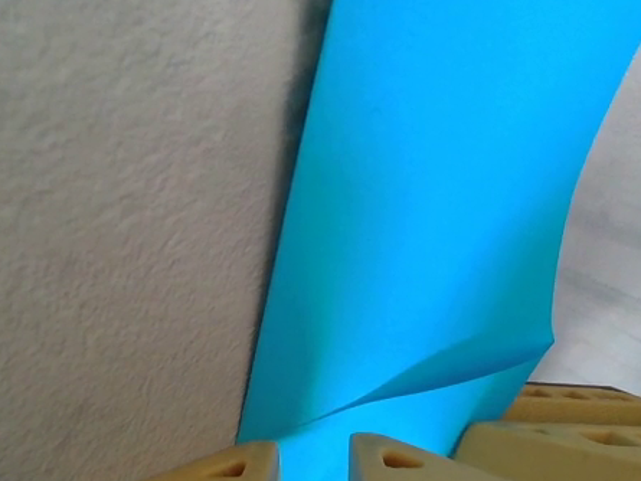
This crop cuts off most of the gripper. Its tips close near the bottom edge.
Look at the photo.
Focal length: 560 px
Relative to the gripper, the blue sheet at (484, 33) is on the right.
The camera sees the blue sheet at (484, 33) at a depth of 8.6 centimetres.
